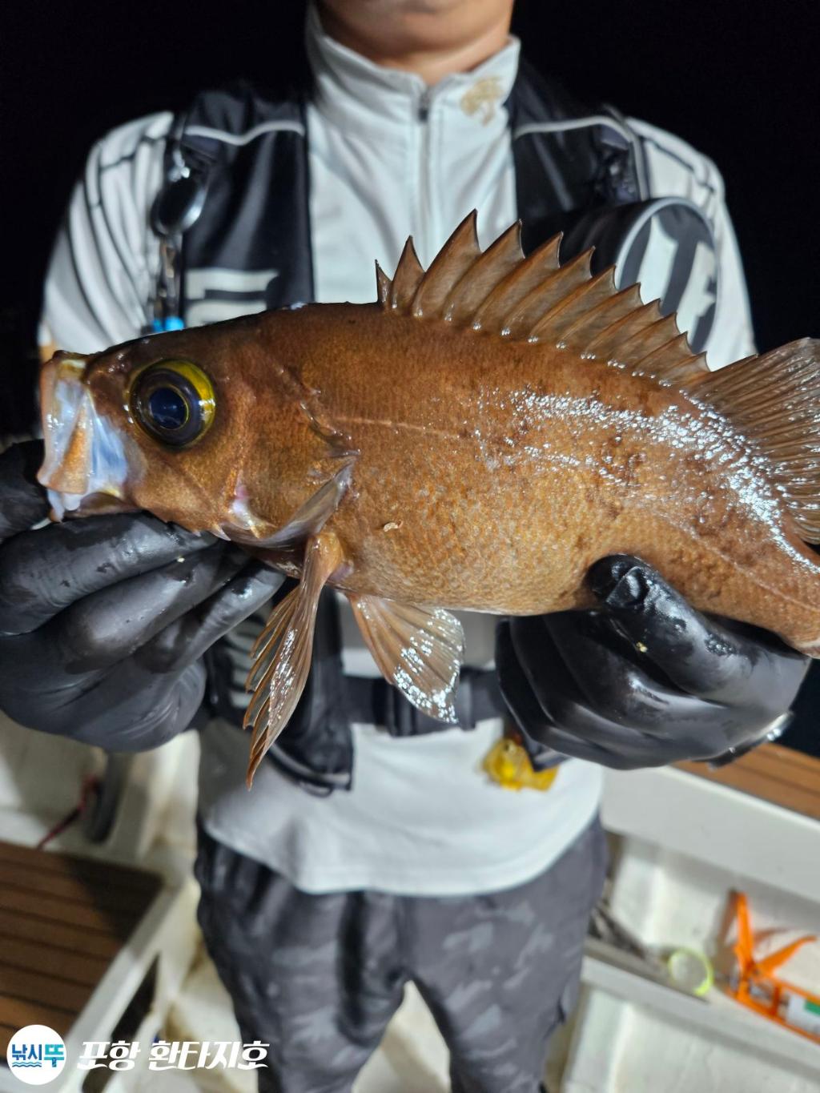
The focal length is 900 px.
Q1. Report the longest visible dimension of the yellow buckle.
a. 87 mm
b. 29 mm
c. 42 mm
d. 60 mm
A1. c. 42 mm

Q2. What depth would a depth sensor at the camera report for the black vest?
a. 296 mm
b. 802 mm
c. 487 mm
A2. c. 487 mm

